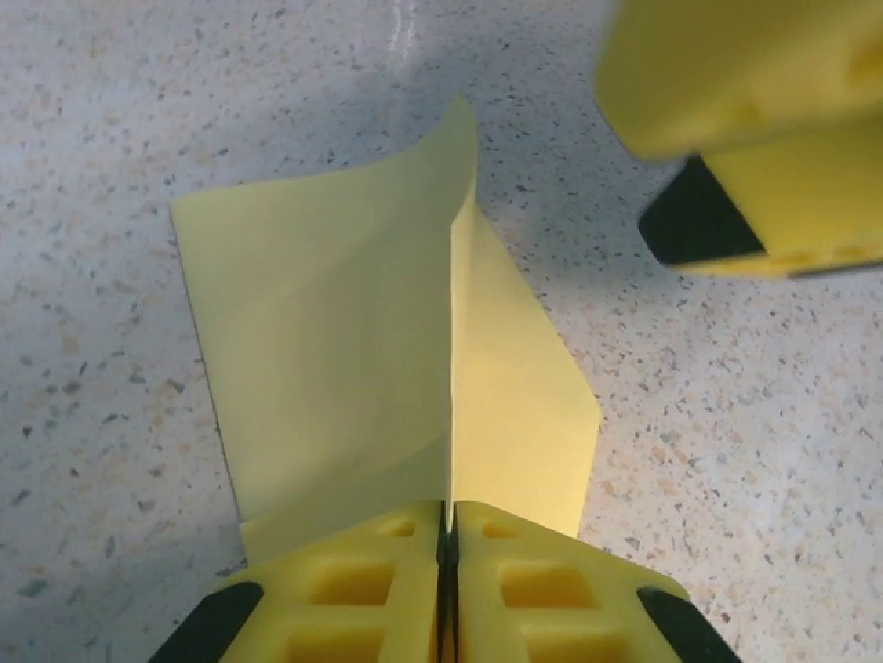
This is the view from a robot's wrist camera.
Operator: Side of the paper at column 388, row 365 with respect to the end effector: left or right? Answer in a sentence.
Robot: To bring the tool in line with the paper at column 388, row 365, nudge it left.
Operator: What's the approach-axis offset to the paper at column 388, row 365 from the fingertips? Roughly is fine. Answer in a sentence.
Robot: Looking down the gripper's axis, the fingertips are behind the paper at column 388, row 365 by 5 centimetres.
